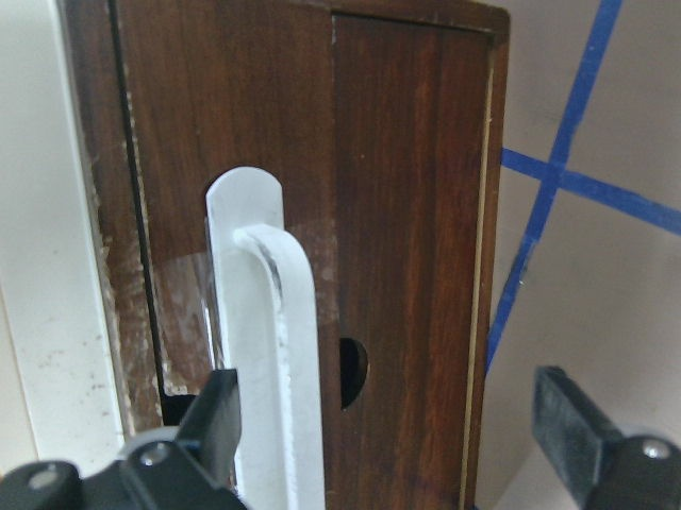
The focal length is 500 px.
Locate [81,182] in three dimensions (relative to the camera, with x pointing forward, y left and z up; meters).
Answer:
(0.154, 0.083, 0.022)

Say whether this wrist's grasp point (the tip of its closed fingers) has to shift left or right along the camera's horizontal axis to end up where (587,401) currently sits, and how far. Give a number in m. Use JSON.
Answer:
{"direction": "right", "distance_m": 0.046}

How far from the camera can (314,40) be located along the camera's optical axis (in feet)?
0.608

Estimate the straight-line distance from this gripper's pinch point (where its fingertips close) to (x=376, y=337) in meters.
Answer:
0.084

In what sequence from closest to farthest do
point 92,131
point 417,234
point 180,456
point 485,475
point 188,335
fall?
1. point 180,456
2. point 92,131
3. point 188,335
4. point 417,234
5. point 485,475

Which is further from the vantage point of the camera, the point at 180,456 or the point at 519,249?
the point at 519,249

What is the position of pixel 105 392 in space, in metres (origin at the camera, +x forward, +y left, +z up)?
(0.175, 0.086, -0.049)

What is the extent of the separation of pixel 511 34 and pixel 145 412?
9.50 inches

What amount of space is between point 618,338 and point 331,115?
173 mm

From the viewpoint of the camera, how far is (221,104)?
0.169m

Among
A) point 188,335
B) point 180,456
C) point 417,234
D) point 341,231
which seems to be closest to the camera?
point 180,456

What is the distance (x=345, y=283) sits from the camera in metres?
0.223

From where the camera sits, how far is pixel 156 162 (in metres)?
0.160

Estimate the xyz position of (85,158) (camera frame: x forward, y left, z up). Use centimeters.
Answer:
(15.0, 8.0, 2.9)

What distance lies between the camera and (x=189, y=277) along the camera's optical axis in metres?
0.175

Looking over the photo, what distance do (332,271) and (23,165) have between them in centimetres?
11.6

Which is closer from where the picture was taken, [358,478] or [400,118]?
[400,118]

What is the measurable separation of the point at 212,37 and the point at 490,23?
0.475ft

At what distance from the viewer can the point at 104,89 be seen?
0.149m

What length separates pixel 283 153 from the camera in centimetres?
18.7

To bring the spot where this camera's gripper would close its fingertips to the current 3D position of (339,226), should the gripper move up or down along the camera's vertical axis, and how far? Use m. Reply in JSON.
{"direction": "up", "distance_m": 0.050}

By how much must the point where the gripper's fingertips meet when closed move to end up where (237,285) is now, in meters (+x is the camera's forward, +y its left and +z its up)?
(0.021, 0.052, 0.027)

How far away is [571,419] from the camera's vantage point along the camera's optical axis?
0.389ft

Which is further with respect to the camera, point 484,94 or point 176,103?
point 484,94

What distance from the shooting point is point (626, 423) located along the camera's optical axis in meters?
0.245

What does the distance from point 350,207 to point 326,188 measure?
17 millimetres

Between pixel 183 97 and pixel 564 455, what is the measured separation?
15.2 cm
